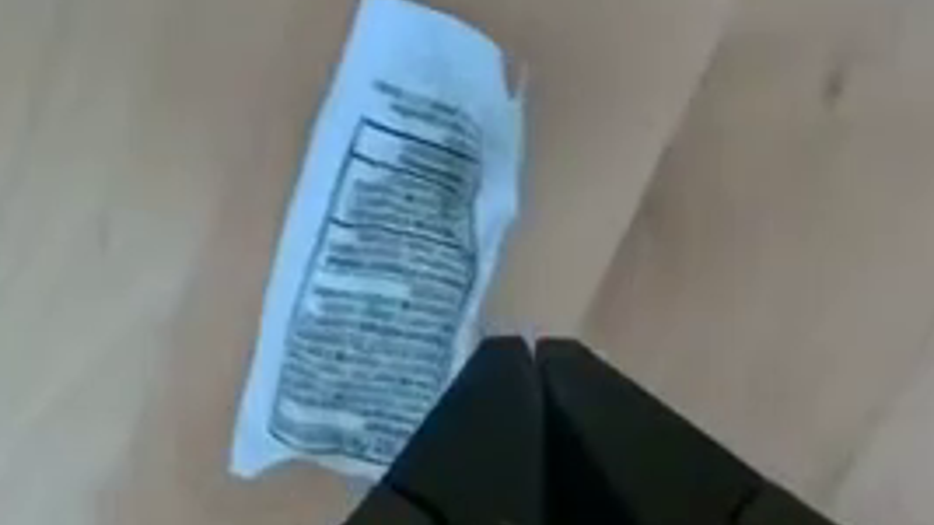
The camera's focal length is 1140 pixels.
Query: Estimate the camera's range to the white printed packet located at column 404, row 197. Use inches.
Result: About 4.9 in
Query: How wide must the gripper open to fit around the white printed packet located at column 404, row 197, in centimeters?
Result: About 2.5 cm
